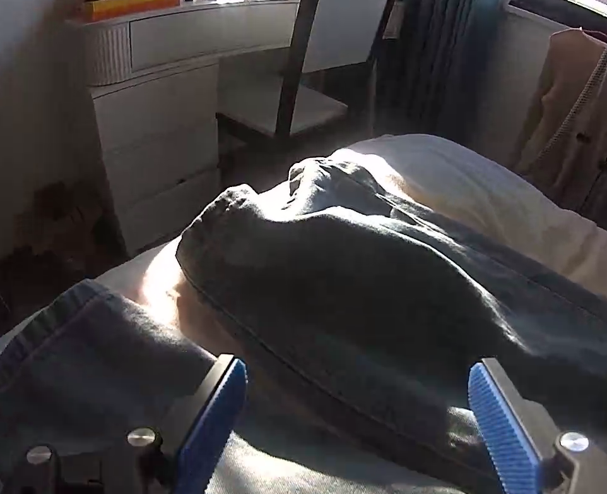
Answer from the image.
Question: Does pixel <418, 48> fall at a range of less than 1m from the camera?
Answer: Nope.

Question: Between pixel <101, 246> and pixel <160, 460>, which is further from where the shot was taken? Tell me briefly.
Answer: That would be pixel <101, 246>.

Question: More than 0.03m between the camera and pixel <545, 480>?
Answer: Yep.

